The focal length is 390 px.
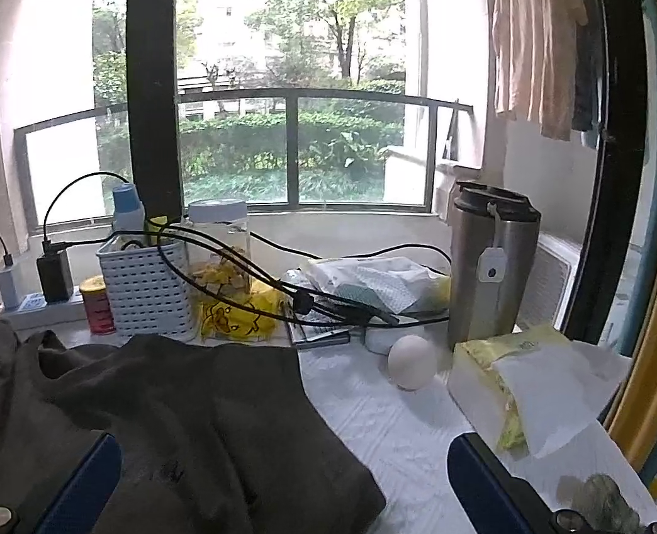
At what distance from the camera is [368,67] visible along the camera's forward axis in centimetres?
210.6

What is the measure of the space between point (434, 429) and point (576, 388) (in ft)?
0.414

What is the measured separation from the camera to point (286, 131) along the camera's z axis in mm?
1885

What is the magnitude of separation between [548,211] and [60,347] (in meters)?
2.277

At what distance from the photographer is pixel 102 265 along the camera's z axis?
1.179 ft

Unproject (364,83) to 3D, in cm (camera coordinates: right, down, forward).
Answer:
(23.3, -110.1, 213.0)

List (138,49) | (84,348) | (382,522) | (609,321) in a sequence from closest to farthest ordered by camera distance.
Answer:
1. (382,522)
2. (84,348)
3. (138,49)
4. (609,321)

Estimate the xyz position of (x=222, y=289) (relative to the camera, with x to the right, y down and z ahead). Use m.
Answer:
(-0.115, 0.024, 0.410)

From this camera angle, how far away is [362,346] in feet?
1.308

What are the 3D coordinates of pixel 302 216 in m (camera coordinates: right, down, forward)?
(-0.131, -0.260, 1.992)

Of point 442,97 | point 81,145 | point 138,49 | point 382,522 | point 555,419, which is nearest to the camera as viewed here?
point 382,522

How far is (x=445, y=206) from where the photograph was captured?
200.2 cm

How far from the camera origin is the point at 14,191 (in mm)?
1546

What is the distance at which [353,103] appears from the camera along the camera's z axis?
192.2cm

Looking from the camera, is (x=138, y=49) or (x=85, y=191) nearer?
(x=138, y=49)

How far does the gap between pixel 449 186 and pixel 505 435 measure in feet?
6.153

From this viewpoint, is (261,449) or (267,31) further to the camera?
(267,31)

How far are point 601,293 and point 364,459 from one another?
72.3 centimetres

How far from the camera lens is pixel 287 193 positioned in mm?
2010

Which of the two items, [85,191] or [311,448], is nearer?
[311,448]

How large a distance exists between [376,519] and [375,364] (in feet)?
0.576

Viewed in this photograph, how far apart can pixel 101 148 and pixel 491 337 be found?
207.0 cm

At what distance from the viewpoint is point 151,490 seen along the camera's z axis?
21.0 cm
